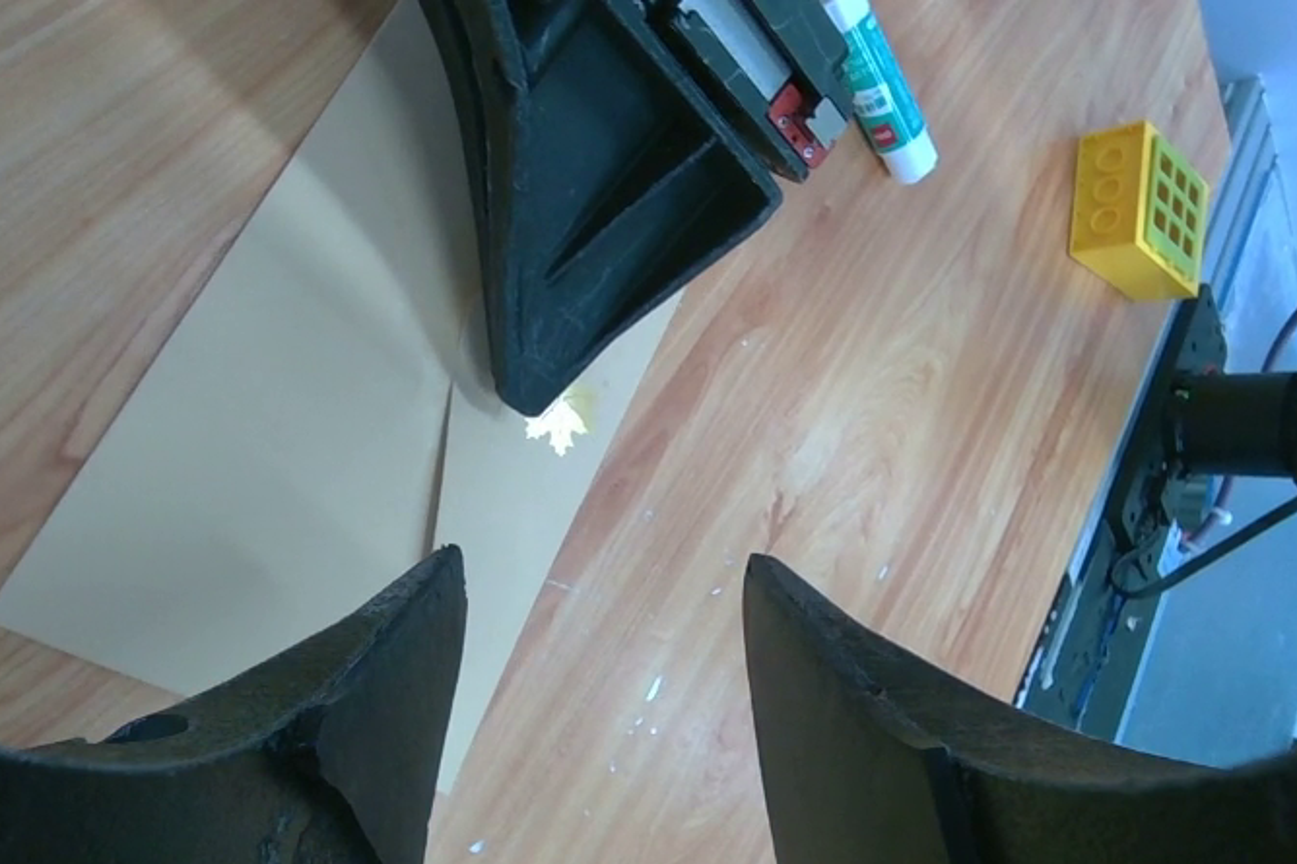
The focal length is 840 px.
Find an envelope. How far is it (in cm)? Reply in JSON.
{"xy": [313, 451], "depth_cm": 19.0}
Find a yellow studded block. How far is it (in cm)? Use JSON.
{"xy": [1142, 189], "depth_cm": 41.0}
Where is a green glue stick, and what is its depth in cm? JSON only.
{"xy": [884, 105], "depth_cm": 29.8}
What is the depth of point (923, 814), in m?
0.066
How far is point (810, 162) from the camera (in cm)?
17.9
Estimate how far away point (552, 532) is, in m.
0.233
